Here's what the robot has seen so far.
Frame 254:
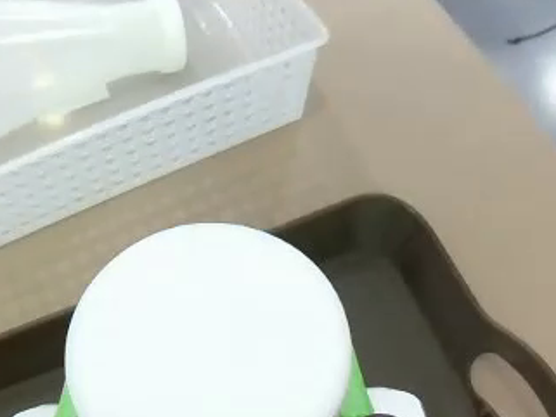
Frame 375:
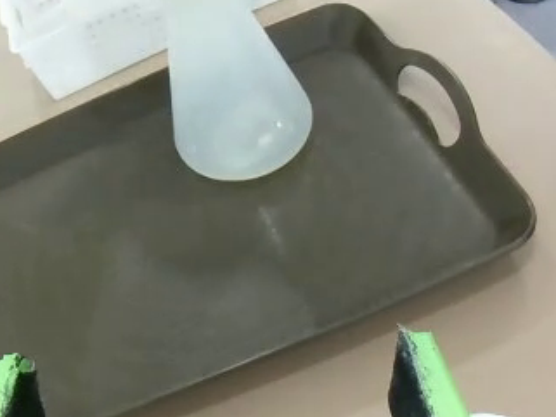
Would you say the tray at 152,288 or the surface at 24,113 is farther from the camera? surface at 24,113
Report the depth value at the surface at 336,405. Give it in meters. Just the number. 0.342
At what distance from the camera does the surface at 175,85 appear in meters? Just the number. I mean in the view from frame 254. 0.401
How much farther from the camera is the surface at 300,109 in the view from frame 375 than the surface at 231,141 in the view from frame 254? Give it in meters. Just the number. 0.076
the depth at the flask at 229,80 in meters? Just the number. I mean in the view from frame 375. 0.396
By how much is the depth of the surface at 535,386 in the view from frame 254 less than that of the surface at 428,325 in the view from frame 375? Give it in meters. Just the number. 0.091
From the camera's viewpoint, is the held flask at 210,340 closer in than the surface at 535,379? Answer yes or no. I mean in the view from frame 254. Yes.
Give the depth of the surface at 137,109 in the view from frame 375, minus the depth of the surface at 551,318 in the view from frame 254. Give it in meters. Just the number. 0.199
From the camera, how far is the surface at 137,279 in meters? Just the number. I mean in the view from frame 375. 0.420
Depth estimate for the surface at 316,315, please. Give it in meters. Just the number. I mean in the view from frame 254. 0.111
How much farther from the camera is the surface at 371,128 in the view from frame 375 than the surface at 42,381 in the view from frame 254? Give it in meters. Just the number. 0.161
